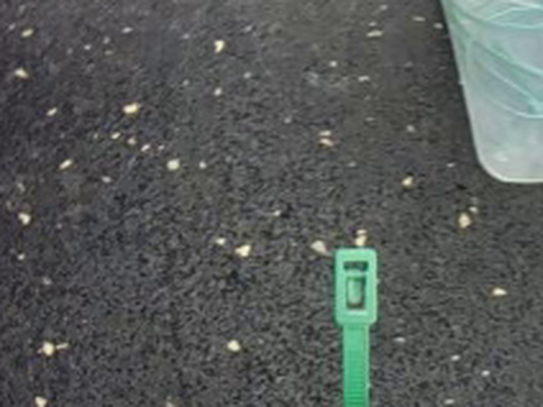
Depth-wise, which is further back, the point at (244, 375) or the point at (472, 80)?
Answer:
That's the point at (472, 80).
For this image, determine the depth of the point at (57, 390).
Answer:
It's roughly 214 millimeters from the lens.
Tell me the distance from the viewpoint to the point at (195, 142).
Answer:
About 259 millimeters.
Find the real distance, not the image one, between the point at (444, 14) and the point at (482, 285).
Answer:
approx 155 millimeters
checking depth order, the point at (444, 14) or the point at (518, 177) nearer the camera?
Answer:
The point at (518, 177).
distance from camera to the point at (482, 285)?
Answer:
244 millimeters, roughly.
